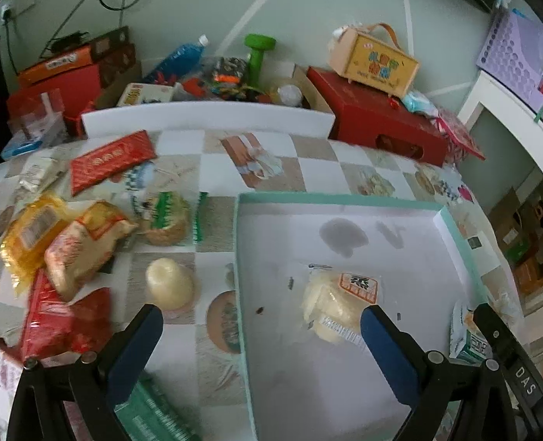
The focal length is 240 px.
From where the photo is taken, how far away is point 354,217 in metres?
0.259

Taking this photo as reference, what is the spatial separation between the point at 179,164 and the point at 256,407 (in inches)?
10.14

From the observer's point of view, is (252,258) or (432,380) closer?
(432,380)

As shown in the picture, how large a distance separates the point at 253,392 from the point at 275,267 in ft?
0.353

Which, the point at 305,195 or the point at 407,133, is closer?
the point at 305,195

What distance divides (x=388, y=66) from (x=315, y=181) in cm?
43.7

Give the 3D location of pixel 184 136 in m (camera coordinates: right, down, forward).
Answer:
(-0.114, -0.114, 0.289)

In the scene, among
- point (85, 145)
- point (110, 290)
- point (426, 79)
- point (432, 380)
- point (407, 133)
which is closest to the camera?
point (432, 380)

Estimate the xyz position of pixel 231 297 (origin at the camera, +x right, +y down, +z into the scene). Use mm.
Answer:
(-32, 62, 185)

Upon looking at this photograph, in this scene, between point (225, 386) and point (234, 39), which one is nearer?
point (225, 386)

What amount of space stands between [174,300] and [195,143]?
0.664 feet

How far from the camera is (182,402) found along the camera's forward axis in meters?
0.125

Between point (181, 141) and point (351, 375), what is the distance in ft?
1.041

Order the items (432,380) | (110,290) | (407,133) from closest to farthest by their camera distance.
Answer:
(432,380), (110,290), (407,133)

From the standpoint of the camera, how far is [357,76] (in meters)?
0.469

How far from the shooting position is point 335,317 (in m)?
0.143

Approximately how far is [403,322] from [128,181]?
329mm

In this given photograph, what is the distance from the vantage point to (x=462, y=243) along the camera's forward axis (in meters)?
0.243

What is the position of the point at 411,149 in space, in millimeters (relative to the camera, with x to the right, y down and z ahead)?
(314, -165, 453)

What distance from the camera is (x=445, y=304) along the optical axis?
0.691ft

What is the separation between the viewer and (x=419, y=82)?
55.6cm

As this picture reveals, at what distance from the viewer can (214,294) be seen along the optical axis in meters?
0.184

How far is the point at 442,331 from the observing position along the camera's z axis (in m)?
0.188
